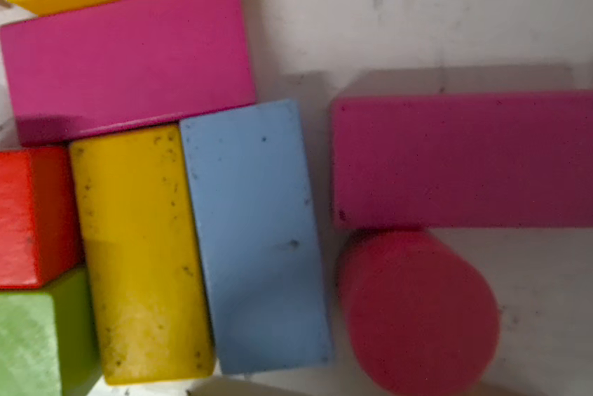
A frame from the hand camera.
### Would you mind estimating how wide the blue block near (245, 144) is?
Around 1.1 inches across.

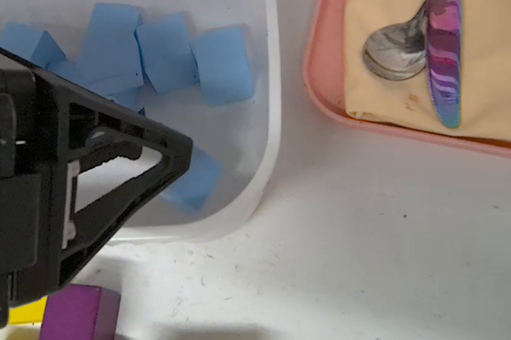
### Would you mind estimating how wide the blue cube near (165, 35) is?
Around 1.2 inches across.

